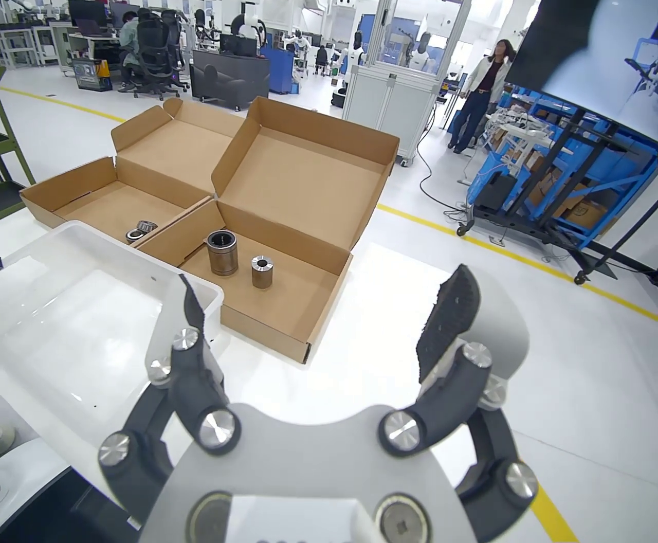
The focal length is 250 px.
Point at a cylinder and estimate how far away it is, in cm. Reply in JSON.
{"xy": [222, 242], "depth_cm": 44.6}
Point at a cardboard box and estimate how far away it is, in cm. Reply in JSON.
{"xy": [170, 147], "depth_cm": 61.7}
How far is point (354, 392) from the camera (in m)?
0.350
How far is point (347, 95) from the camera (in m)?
2.686
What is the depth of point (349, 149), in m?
0.510
